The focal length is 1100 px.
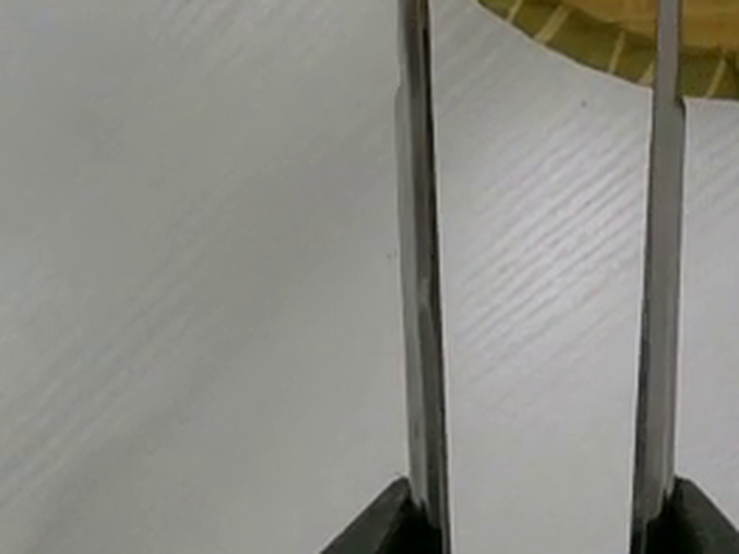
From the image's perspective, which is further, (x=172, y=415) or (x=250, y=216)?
(x=172, y=415)

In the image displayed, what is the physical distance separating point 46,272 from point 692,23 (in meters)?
0.176

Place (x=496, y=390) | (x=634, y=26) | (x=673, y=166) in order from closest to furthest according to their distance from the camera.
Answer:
(x=634, y=26) < (x=673, y=166) < (x=496, y=390)

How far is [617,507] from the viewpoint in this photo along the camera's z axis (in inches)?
11.21

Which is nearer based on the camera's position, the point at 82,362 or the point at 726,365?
the point at 726,365

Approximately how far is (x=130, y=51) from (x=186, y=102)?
0.64 inches

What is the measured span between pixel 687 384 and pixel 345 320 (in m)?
0.087

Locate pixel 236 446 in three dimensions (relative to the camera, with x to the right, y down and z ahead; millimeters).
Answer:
(-35, 47, 308)

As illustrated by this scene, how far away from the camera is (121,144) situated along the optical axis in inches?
10.93

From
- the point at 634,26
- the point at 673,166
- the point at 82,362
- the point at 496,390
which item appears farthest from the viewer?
the point at 82,362

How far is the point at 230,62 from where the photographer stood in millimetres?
261

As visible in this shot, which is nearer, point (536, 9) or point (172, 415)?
point (536, 9)

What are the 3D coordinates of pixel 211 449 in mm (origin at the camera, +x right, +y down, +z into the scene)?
(-42, 48, 311)

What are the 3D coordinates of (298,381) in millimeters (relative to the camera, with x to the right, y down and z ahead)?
(-18, 28, 294)

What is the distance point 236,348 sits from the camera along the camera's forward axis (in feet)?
0.966

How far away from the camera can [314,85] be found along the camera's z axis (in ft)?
0.846

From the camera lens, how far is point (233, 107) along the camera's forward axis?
0.872 ft

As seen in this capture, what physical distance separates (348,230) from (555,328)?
0.182 ft

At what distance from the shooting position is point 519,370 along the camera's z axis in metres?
0.275

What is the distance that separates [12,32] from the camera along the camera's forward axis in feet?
0.896

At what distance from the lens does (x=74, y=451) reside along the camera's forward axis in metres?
0.324

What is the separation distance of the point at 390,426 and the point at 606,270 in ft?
0.243

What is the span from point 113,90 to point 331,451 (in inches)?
4.18
